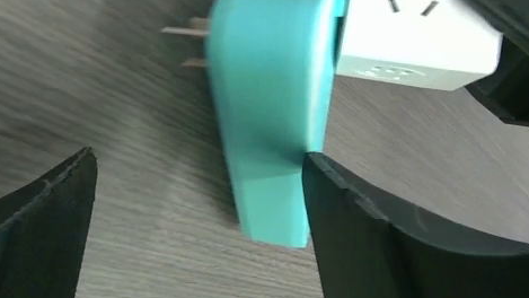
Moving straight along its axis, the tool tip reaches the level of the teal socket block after 2 cm.
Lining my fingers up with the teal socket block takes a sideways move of 2 cm to the right.
